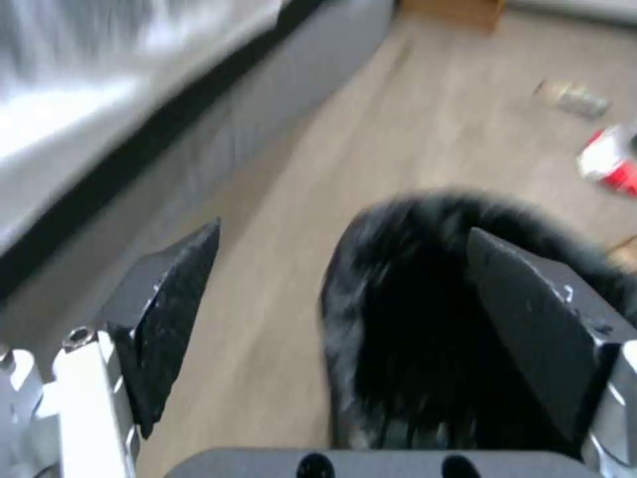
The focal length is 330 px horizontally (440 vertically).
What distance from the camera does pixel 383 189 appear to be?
0.74 metres

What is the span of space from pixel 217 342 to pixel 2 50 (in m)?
0.36

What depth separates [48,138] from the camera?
0.922 ft

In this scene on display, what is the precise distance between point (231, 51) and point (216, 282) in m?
0.33

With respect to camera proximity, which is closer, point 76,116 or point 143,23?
point 76,116

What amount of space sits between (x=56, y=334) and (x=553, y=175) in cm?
105.1

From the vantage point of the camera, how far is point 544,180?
0.79 meters

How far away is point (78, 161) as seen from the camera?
1.085ft

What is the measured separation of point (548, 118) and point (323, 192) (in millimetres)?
726

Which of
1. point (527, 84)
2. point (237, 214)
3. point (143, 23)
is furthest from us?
point (527, 84)

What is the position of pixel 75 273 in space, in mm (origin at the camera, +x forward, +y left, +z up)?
(471, 359, -40)

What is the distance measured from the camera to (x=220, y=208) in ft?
2.19

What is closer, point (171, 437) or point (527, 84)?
point (171, 437)

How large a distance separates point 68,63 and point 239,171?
46.0 cm

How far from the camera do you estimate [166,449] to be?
1.403 feet

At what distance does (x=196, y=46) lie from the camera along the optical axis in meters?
0.44

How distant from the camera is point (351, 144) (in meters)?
0.83

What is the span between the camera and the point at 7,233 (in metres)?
0.28

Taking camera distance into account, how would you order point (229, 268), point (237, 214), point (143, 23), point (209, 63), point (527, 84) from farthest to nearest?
1. point (527, 84)
2. point (237, 214)
3. point (229, 268)
4. point (209, 63)
5. point (143, 23)

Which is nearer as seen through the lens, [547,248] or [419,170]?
[547,248]

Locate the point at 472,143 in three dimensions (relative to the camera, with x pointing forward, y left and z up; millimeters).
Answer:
(857, -414, 188)

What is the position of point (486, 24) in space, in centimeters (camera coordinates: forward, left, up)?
(131.8, -69.4, 65.7)

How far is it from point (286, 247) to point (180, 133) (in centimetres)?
24.7
